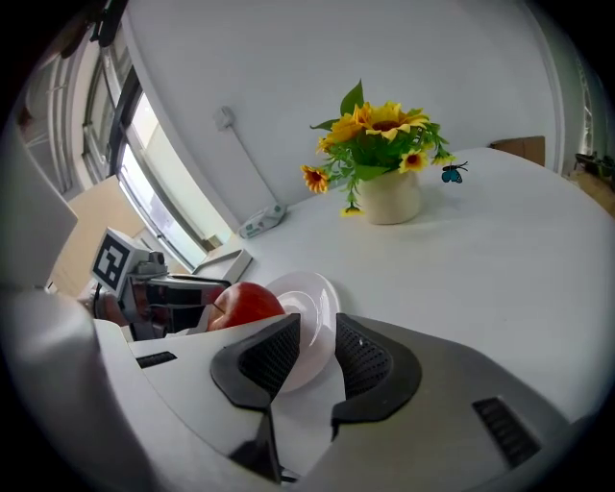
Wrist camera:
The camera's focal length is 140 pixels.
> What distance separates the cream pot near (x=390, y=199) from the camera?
I'd estimate 178 millimetres.
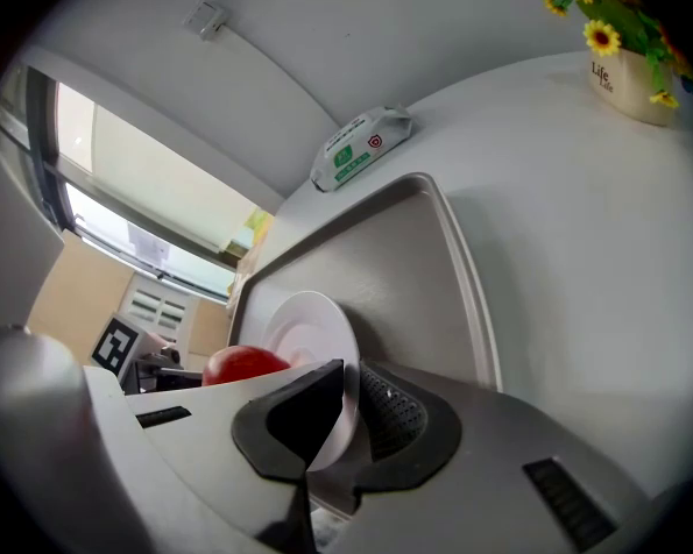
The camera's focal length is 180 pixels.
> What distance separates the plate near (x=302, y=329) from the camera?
I'd estimate 153 millimetres.
